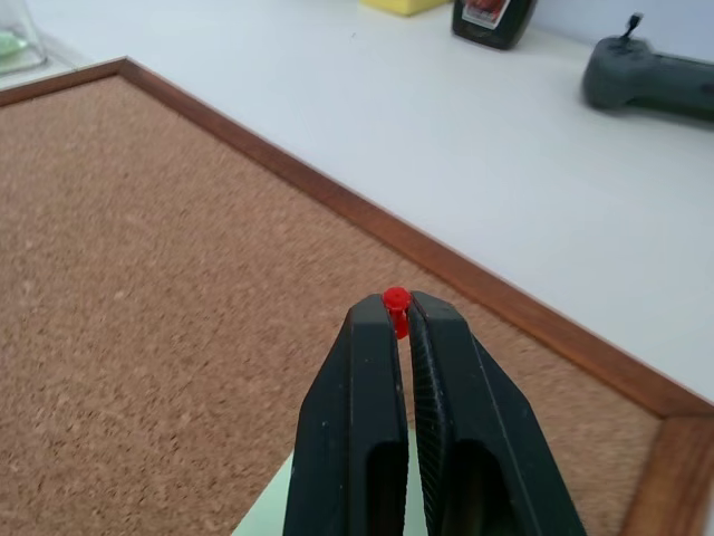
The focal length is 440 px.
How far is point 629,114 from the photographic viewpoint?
0.346 metres

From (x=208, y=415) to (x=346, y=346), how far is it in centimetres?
8.4

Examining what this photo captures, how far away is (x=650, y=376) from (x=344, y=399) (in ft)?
0.487

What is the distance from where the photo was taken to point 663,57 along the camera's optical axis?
349mm

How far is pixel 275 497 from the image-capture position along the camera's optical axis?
0.122 m

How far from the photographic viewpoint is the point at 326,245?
19.7 centimetres

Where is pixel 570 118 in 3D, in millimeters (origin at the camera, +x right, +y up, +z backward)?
(167, 115, -331)

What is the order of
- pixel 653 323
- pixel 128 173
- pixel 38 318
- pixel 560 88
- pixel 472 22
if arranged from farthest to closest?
pixel 472 22, pixel 560 88, pixel 128 173, pixel 653 323, pixel 38 318

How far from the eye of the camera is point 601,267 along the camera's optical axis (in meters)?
0.215

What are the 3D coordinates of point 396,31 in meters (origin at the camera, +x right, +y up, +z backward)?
(0.043, 0.241, -0.439)

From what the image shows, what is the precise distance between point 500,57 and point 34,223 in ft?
1.318

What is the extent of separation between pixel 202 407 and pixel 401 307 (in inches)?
3.25

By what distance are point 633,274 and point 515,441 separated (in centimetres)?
19.4

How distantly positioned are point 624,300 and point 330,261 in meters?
0.137

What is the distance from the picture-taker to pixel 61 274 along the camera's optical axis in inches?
6.81

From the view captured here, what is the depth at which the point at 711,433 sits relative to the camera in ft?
0.481

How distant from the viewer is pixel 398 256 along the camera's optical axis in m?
0.196

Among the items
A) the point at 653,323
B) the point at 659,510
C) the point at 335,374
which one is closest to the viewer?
the point at 335,374

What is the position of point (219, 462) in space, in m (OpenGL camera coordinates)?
(-0.040, -0.058, -0.129)

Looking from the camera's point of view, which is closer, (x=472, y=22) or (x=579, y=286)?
(x=579, y=286)

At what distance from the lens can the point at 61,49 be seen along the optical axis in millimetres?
343

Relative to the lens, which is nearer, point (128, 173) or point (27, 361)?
point (27, 361)

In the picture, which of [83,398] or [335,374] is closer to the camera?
[335,374]
